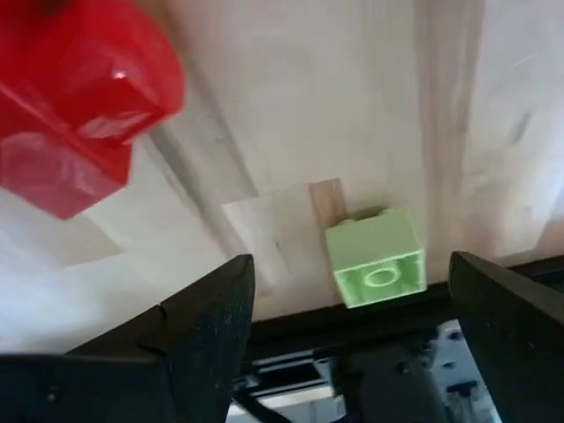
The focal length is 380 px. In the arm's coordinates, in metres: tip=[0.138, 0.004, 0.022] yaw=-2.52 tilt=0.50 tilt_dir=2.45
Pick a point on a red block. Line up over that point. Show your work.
Red block: at (62, 87)
Spot straight below the gripper: (339, 182)
Offset right in the image ≈ -0.055 m
Offset up in the image ≈ 0.058 m
Image right, in the arm's axes = (cos(yaw), sin(yaw)) = (cos(-2.52), sin(-2.52)) = (-0.813, -0.582)
Image up, in the arm's axes = (-sin(yaw), cos(yaw)) = (0.582, -0.813)
Move = offset right · image right + offset up · image up = -0.055 · (-0.813, -0.582) + 0.058 · (0.582, -0.813) = (0.078, -0.015) m
New position = tip + move = (0.138, 0.004) + (0.078, -0.015) = (0.216, -0.011) m
Distance to move = √(0.078² + (-0.015)²) = 0.079 m
Lined up to begin with (within 0.02 m)? 0.079 ≥ 0.02, so no
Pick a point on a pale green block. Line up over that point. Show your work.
Pale green block: at (376, 259)
Spot straight below the gripper: (339, 182)
Offset right in the image ≈ 0.010 m
Offset up in the image ≈ -0.017 m
Image right, in the arm's axes = (cos(yaw), sin(yaw)) = (cos(-2.52), sin(-2.52)) = (-0.813, -0.582)
Image up, in the arm's axes = (-sin(yaw), cos(yaw)) = (0.582, -0.813)
Move = offset right · image right + offset up · image up = 0.010 · (-0.813, -0.582) + (-0.017) · (0.582, -0.813) = (-0.018, 0.008) m
New position = tip + move = (0.138, 0.004) + (-0.018, 0.008) = (0.120, 0.012) m
Distance to move = √((-0.018)² + 0.008²) = 0.01970 m
Lined up to begin with (within 0.02 m)? 0.01970 < 0.02, so yes
